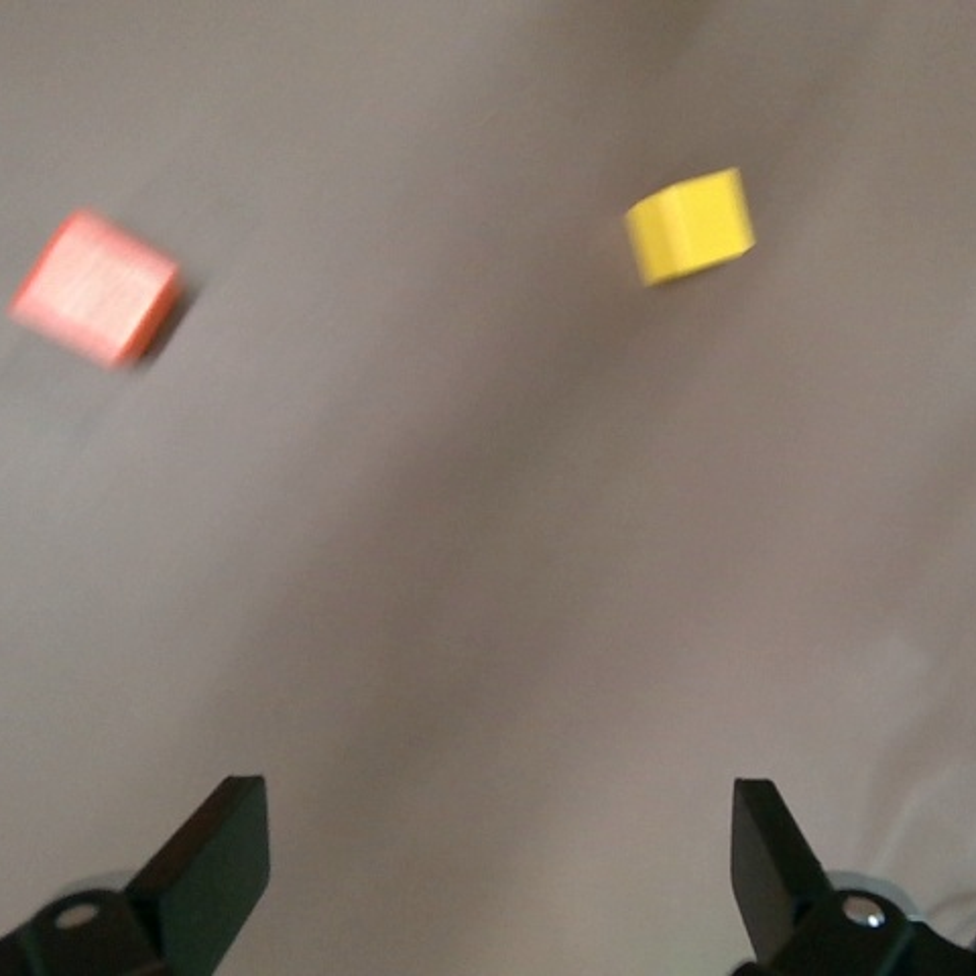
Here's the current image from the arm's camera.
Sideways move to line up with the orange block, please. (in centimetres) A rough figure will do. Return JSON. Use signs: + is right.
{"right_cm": -21}
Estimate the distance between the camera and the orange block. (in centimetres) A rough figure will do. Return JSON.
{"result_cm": 37}
